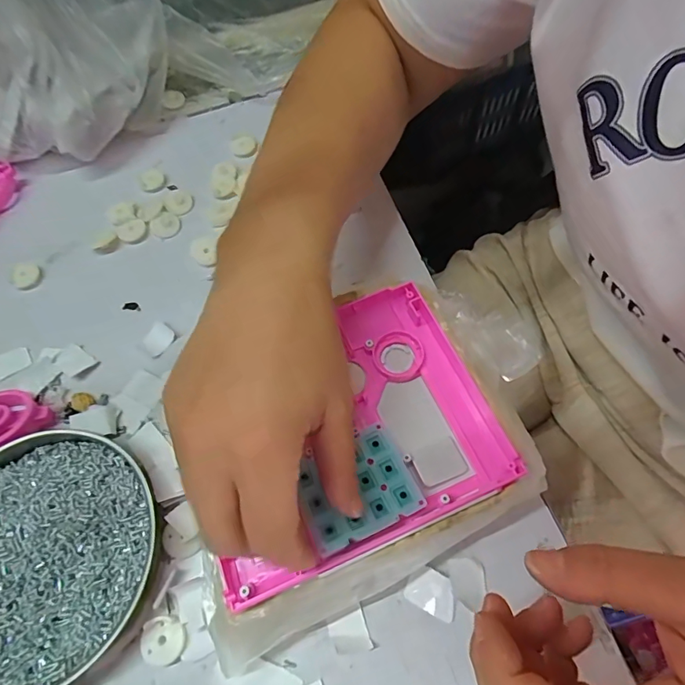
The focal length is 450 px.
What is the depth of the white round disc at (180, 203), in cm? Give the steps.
Opposite edges: (163, 203), (194, 203)
Real size ≈ 2.6 cm
Size in pixels = 194 − 163 = 31 px
Depth = focal length × real size ÷ size in pixels = 450 × 2.6 ÷ 31 = 37.7 cm
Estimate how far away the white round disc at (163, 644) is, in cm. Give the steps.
Opposite edges: (163, 615), (163, 666)
Real size ≈ 2.8 cm
Size in pixels = 666 − 615 = 51 px
Depth = focal length × real size ÷ size in pixels = 450 × 2.8 ÷ 51 = 24.7 cm
